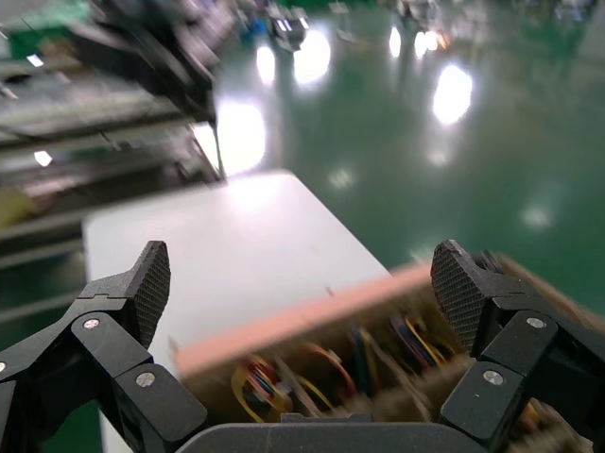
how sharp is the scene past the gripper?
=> pretty blurry
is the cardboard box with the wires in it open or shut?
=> open at the top
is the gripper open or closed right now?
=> it's open, with a wide gap between the two fingers.
I'd like the distance from the camera to the white desk located at (246,237). Report lengths in feet.
=> approx. 3.1 ft
what is distance of the surface at (42,243) to the camera
Report lengths in feet.
=> approx. 4.6 ft
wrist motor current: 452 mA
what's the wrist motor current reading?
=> the wrist motor current is 452 mA.
The surface at (67,217) — depth? Report lengths in feet.
=> approx. 4.6 ft
